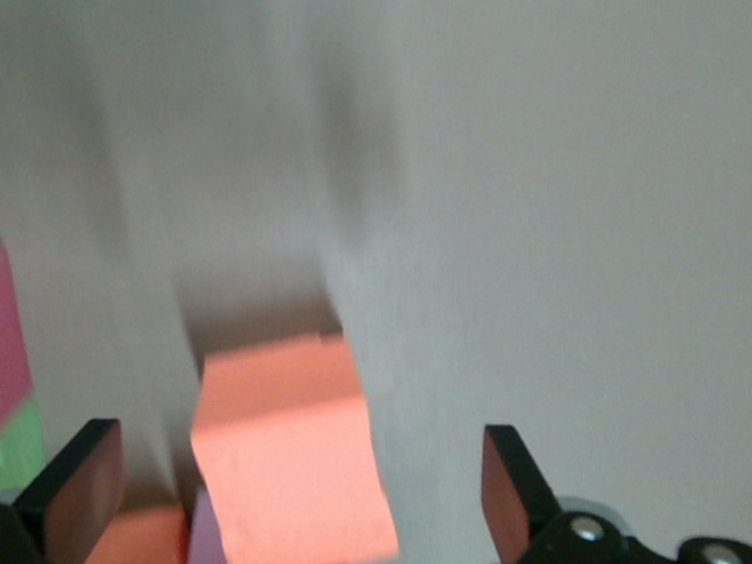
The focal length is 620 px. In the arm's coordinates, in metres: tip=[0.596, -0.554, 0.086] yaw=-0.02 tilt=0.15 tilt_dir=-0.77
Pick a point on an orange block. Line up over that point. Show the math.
Orange block: pixel (282, 439)
Spot straight below the gripper: (299, 409)
Error right in the image ≈ -0.005 m
Error up in the image ≈ -0.007 m
Image right, in the arm's axes = (cos(yaw), sin(yaw)) = (cos(-0.02), sin(-0.02)) = (1.000, -0.020)
Image up, in the arm's axes = (-sin(yaw), cos(yaw)) = (0.020, 1.000)
Move = error right × image right + error up × image up = -0.005 × (1.000, -0.020) + (-0.007) × (0.020, 1.000) = (-0.005, -0.007) m
Target = tip + move = (0.596, -0.554) + (-0.005, -0.007) = (0.591, -0.561) m
Distance to move = √((-0.005)² + (-0.007)²) = 0.009 m
Already lined up (within 0.02 m)? 0.009 < 0.02, so yes
